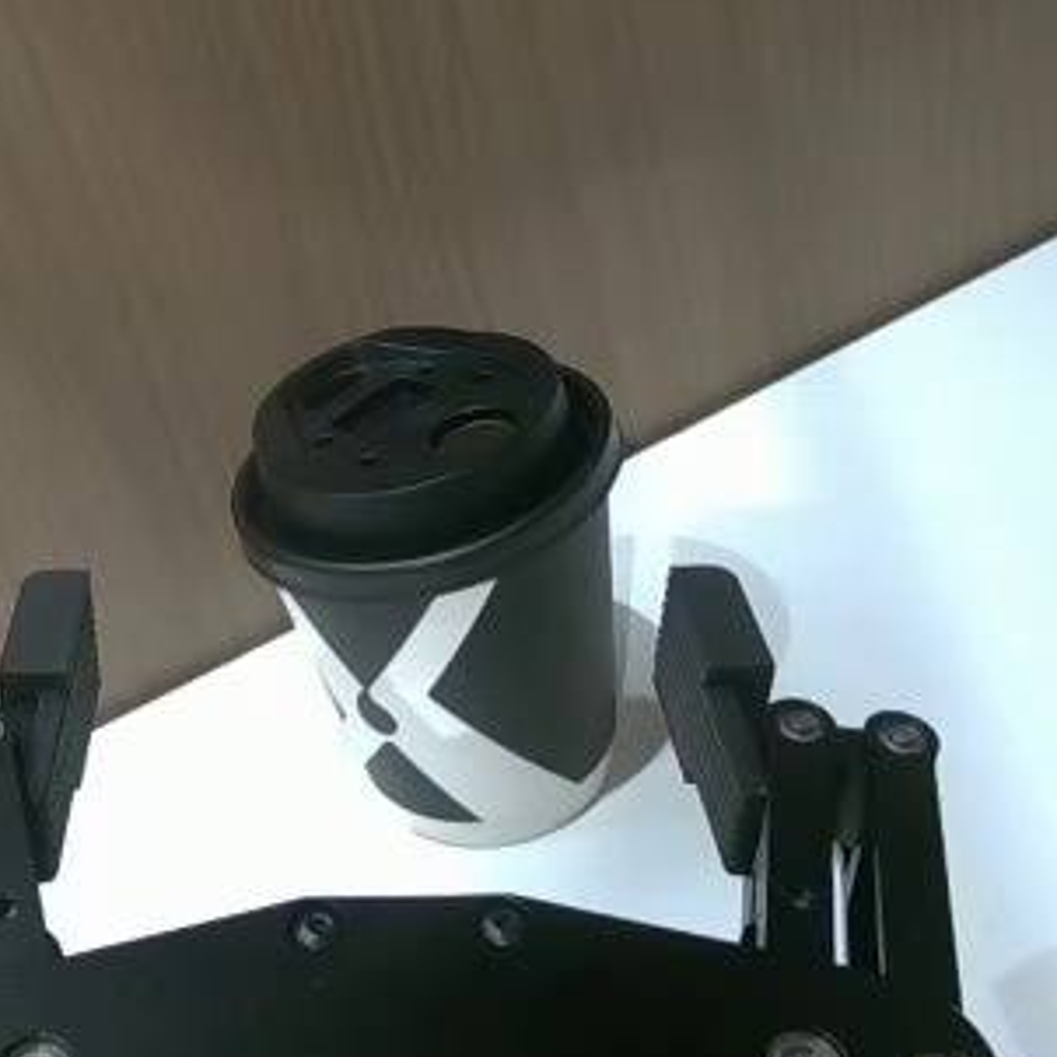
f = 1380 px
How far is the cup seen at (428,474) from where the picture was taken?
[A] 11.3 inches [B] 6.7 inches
A
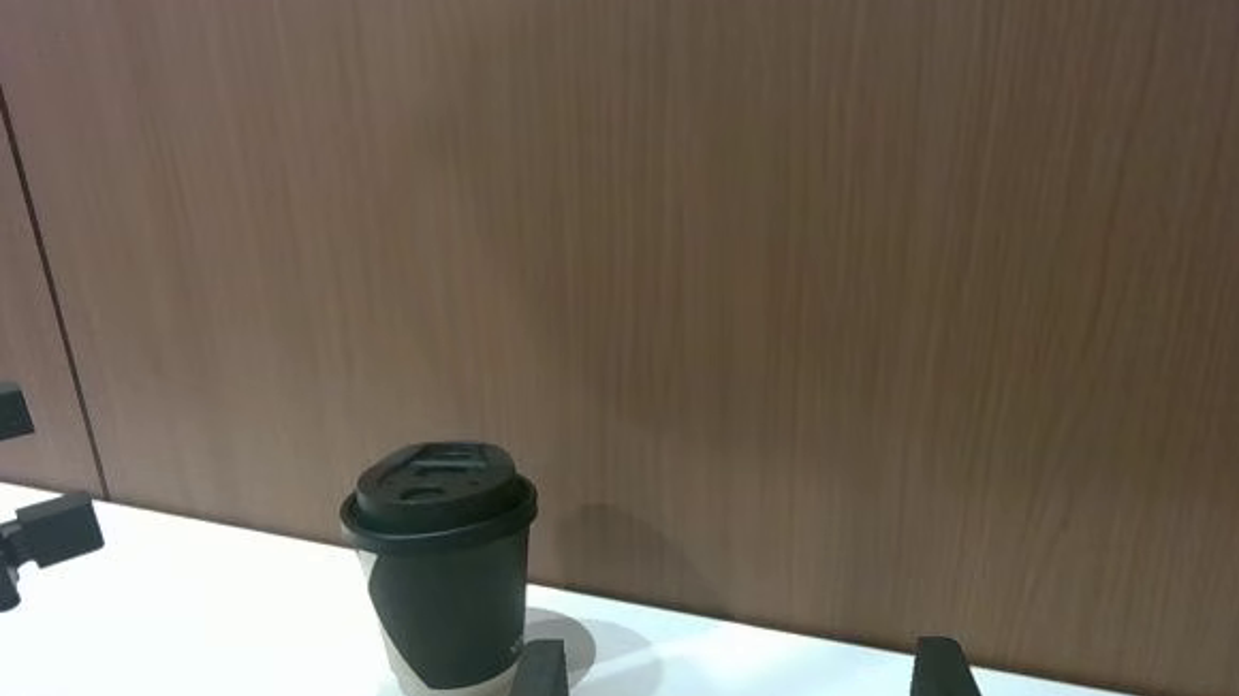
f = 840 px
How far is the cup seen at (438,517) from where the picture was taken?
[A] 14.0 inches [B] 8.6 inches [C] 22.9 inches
A
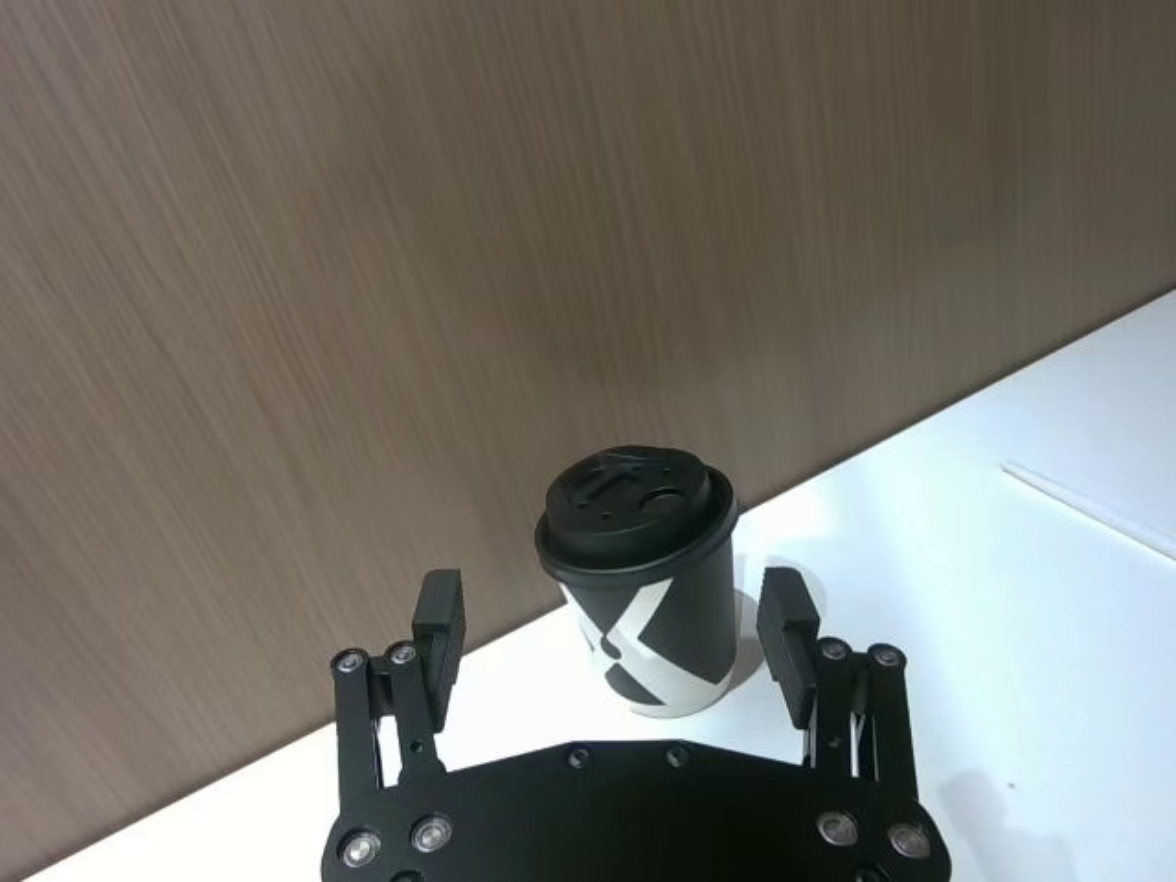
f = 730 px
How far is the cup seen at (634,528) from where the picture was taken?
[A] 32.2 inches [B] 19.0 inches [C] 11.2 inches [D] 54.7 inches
C
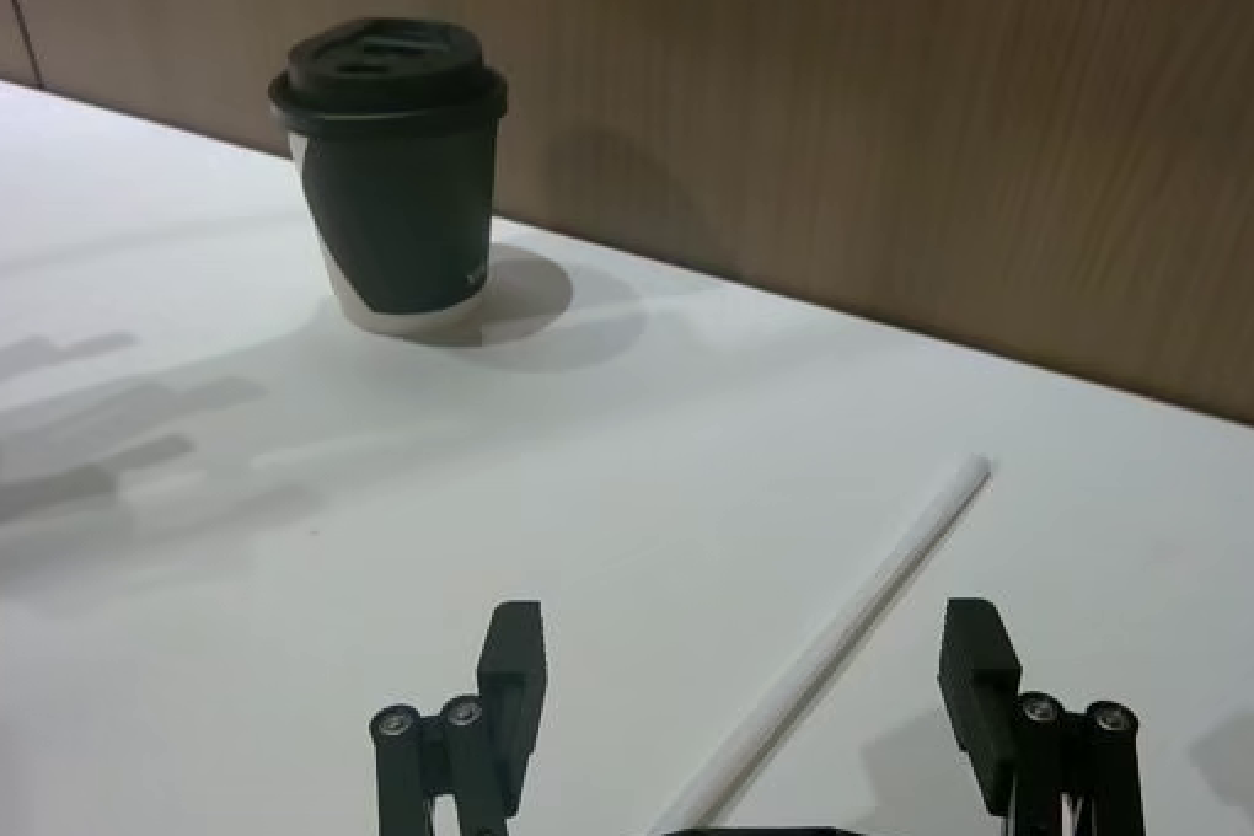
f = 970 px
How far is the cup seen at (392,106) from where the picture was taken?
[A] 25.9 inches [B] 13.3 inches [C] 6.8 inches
B
